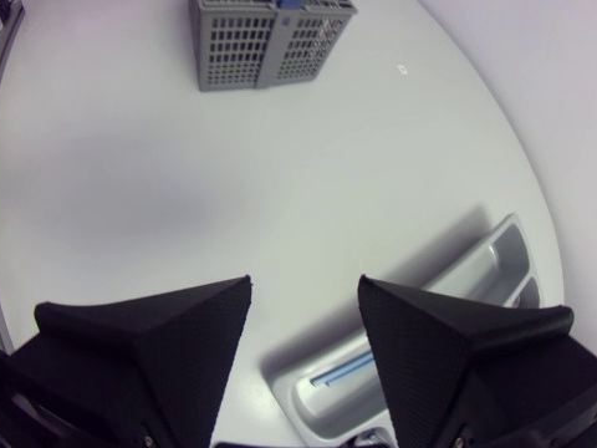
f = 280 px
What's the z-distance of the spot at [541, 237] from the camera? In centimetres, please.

Approx. 40.3 centimetres

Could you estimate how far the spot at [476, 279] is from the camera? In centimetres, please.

Approx. 32.1 centimetres

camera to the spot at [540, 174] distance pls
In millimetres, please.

Approx. 447 millimetres

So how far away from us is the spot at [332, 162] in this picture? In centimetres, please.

Approx. 29.9 centimetres

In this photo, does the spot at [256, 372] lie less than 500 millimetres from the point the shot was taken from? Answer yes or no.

Yes

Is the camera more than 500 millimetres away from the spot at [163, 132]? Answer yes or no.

No

